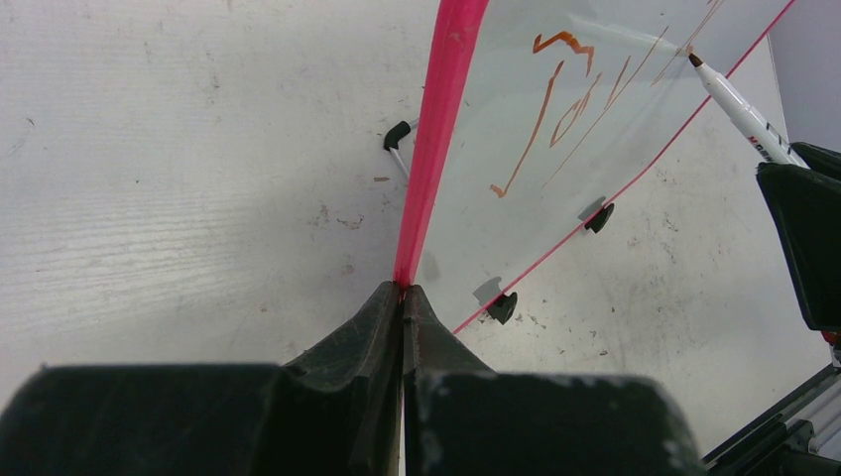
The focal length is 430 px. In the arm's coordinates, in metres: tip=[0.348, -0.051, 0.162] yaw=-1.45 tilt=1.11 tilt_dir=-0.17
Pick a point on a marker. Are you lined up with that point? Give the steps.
Marker: at (749, 121)
Where the gripper would land, going straight down: (295, 298)
Gap right in the image ≈ 0.156 m
Gap up in the image ≈ 0.080 m
Image right, in the arm's axes = (cos(yaw), sin(yaw)) = (cos(-1.45), sin(-1.45)) = (0.121, -0.993)
Image up, in the arm's axes = (-sin(yaw), cos(yaw)) = (0.993, 0.121)
Move = gap right * image right + gap up * image up = 0.156 * (0.121, -0.993) + 0.080 * (0.993, 0.121) = (0.098, -0.145) m
Target = tip + move = (0.348, -0.051) + (0.098, -0.145) = (0.446, -0.196) m
Length of the move = sqrt(0.098^2 + (-0.145)^2) = 0.175 m
Lined up (within 0.02 m)? 0.175 >= 0.02, so no
